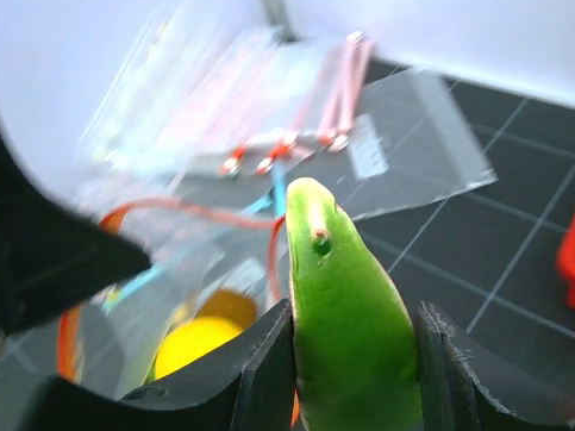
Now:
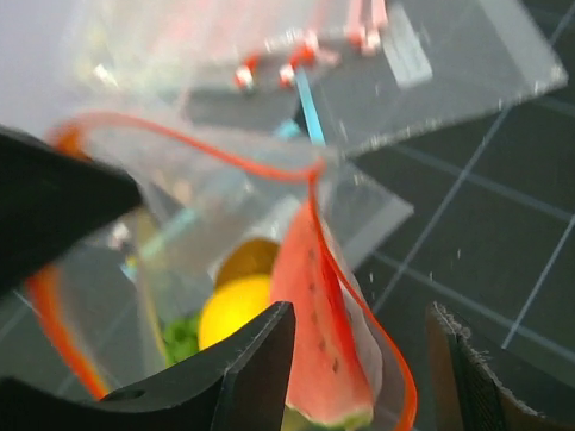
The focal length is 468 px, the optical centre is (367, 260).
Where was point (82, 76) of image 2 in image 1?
[97, 159]
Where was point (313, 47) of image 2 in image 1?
[290, 143]
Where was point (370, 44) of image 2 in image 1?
[337, 144]
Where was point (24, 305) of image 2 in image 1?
[8, 354]
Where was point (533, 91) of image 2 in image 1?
[467, 188]
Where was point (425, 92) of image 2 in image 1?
[378, 184]
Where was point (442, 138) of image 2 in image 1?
[387, 224]
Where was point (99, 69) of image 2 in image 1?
[111, 154]
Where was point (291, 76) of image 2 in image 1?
[268, 166]
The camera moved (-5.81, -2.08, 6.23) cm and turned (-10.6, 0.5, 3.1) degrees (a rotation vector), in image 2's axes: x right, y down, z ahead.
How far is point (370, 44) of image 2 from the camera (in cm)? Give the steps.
Match in image 1: (337, 144)
Lens distortion: small
Corrected for the turn = (337, 144) rotated by (10.6, -0.5, -3.1) degrees = (322, 49)
Disparity in x = 322 - 370 = -48 px
Pixels from centre = 322 - 367 = -45 px
Depth = (focal length * move right - pixels from centre * move ahead) / disparity = (468 * (-5.81) - (-45) * 6.23) / (-48) = (-2719.08 - (-280.35)) / (-48) = -2438.73 / (-48) = 50.8 cm
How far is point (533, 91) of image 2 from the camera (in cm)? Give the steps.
Match in image 1: (467, 188)
Lens distortion: small
Corrected for the turn = (467, 188) rotated by (10.6, -0.5, -3.1) degrees = (461, 90)
Disparity in x = 461 - 533 = -72 px
Pixels from centre = 461 - 367 = 94 px
Depth = (focal length * move right - pixels from centre * move ahead) / disparity = (468 * (-5.81) - 94 * 6.23) / (-72) = (-2719.08 - 585.62) / (-72) = -3304.7 / (-72) = 45.9 cm
